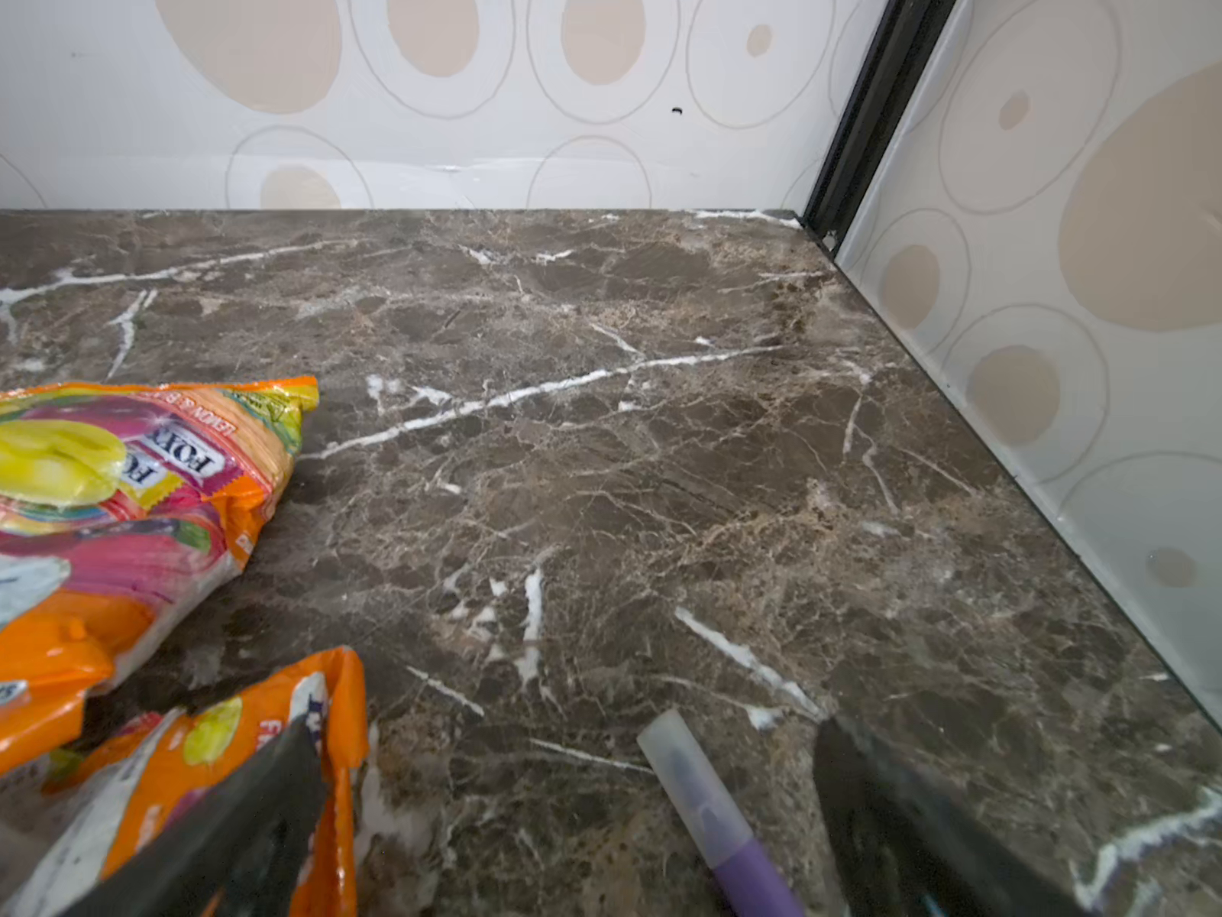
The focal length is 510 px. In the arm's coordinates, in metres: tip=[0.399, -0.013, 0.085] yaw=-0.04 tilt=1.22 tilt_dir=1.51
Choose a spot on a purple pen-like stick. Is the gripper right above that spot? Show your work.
Purple pen-like stick: pixel (709, 818)
Where the gripper would land: (555, 827)
Offset right in the picture ≈ 0.042 m
Offset up in the picture ≈ 0.001 m
Picture right, in the arm's axes = (cos(yaw), sin(yaw)) = (cos(-0.04), sin(-0.04)) = (0.999, -0.040)
Picture up, in the arm's axes = (-sin(yaw), cos(yaw)) = (0.040, 0.999)
Move = offset right · picture right + offset up · picture up = 0.042 · (0.999, -0.040) + 0.001 · (0.040, 0.999) = (0.042, -0.001) m
New position = tip + move = (0.399, -0.013) + (0.042, -0.001) = (0.441, -0.014) m
Distance to move = √(0.042² + (-0.001)²) = 0.042 m
Lined up (within 0.02 m)? 0.042 ≥ 0.02, so no
